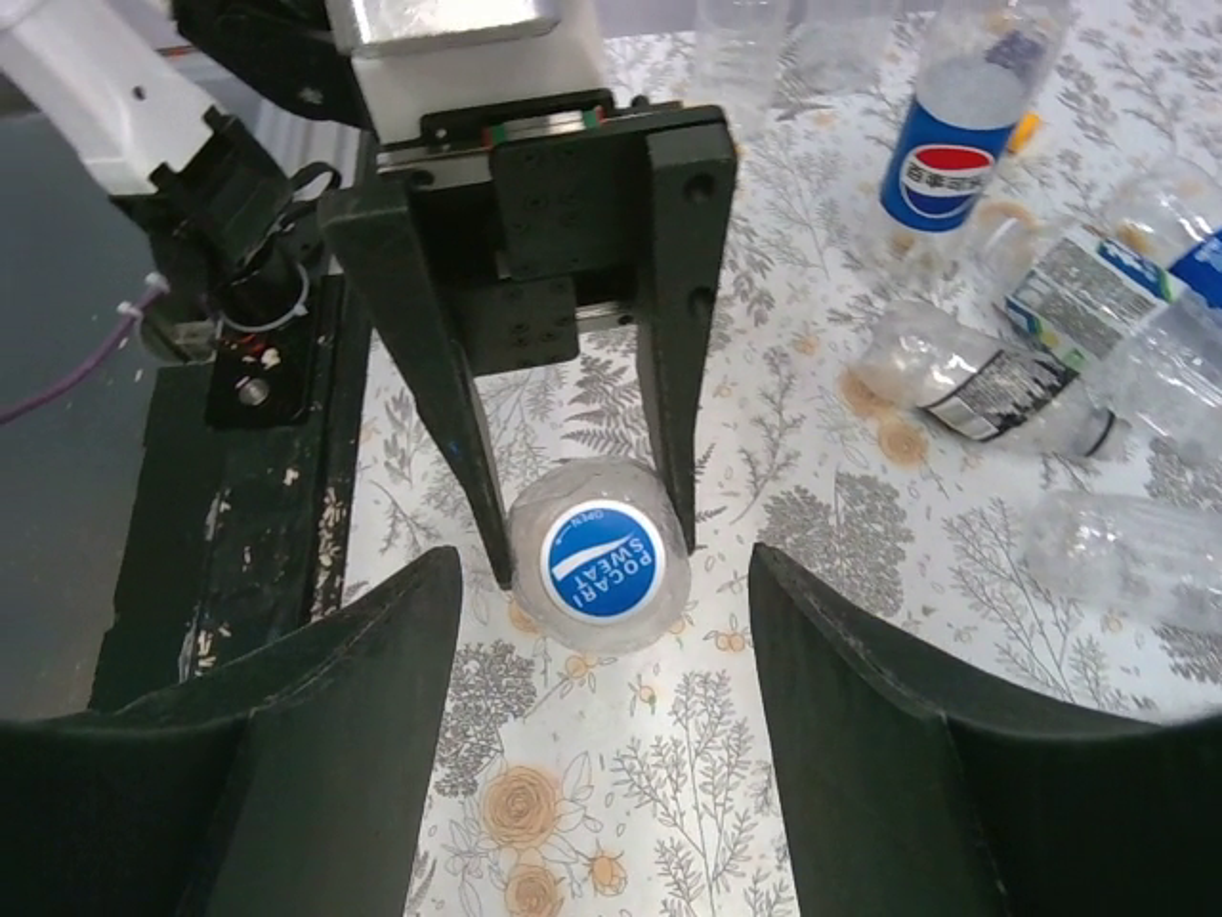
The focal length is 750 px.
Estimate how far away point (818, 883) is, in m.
0.100
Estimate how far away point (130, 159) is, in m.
0.384
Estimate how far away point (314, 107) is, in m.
0.269
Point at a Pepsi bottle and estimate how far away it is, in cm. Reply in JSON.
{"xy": [990, 52], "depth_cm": 36.0}
